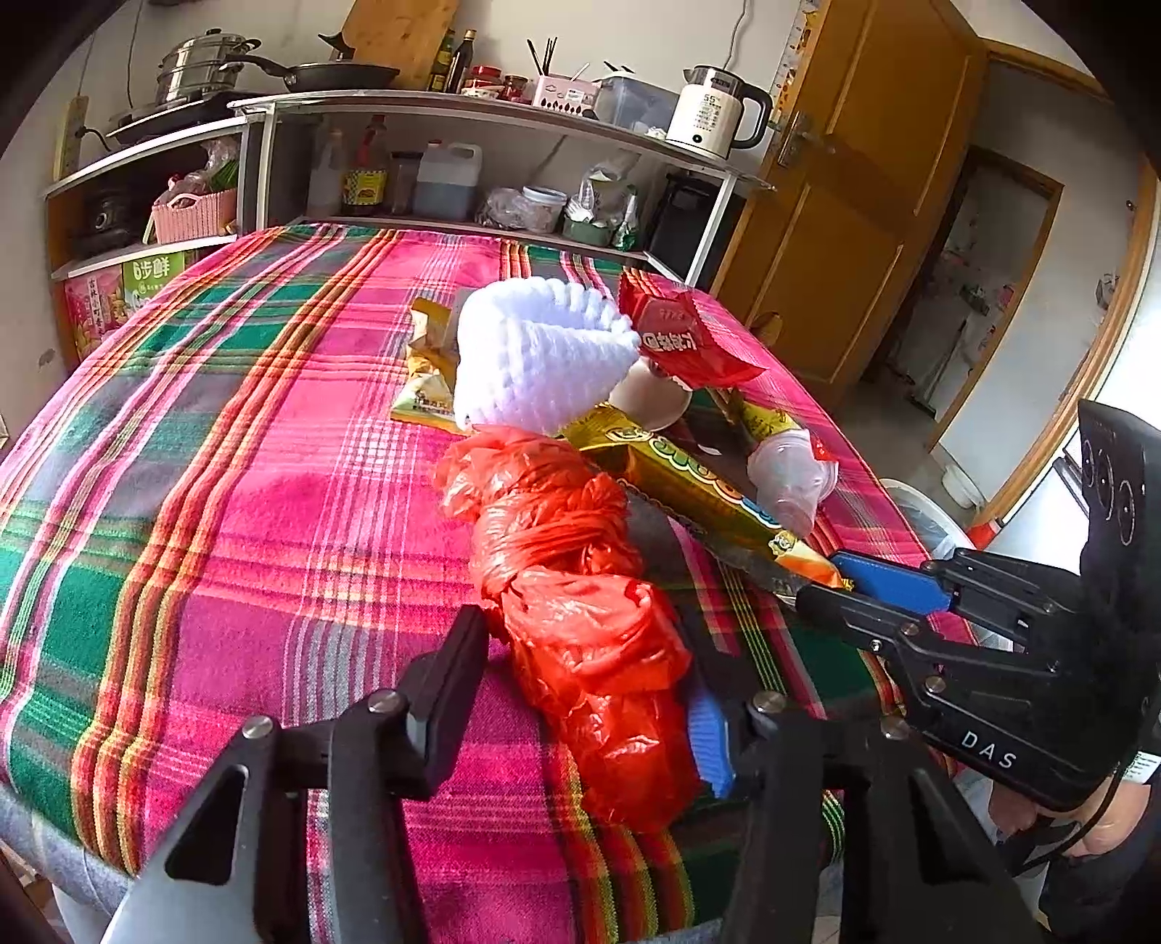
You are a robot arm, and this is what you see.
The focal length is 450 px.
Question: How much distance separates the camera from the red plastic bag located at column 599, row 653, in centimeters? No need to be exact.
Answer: 9 centimeters

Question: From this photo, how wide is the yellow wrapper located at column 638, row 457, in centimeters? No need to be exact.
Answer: 2 centimeters

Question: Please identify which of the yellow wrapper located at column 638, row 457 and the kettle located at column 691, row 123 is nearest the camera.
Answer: The yellow wrapper

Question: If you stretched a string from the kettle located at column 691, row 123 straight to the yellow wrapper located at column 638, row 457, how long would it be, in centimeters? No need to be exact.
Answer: 98 centimeters

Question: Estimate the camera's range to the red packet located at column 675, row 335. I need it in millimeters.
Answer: 224 millimeters

